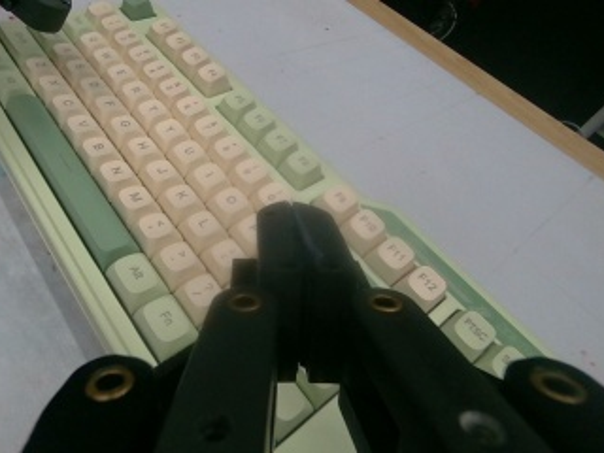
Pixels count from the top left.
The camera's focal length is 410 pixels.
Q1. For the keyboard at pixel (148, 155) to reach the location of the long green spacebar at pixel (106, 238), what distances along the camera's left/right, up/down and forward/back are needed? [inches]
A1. Left 0.4 inches, then down 1.6 inches, then back 1.2 inches

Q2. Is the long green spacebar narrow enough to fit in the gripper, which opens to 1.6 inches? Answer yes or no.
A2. Yes

